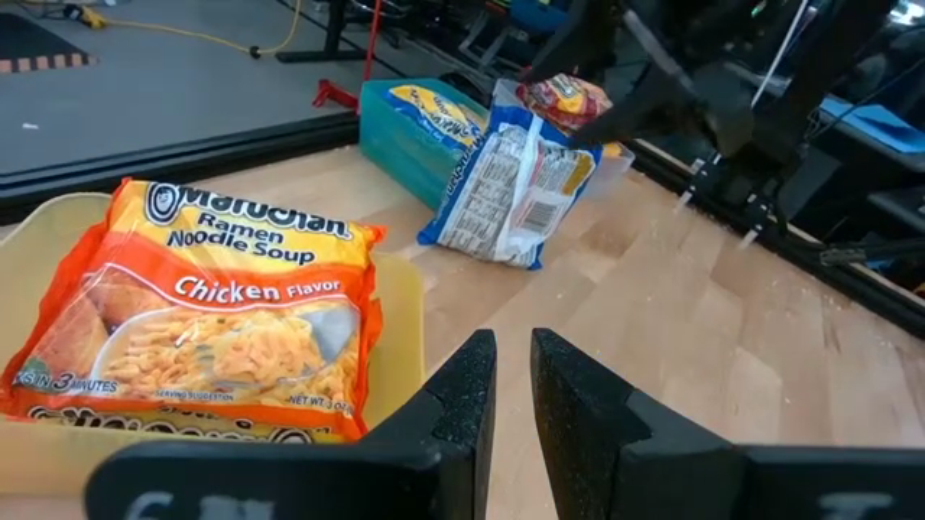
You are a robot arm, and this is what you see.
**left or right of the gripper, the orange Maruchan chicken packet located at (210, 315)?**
left

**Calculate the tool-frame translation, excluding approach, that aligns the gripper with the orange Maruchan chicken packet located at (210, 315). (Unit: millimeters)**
left 117 mm, then down 31 mm

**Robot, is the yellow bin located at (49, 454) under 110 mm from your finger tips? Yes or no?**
no

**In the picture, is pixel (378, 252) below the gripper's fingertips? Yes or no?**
no

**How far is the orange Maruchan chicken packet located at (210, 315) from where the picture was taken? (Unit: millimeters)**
about 193 mm

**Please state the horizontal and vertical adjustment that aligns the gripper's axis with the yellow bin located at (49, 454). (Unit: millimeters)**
left 155 mm, then down 62 mm

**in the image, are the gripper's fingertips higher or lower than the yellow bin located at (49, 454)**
higher

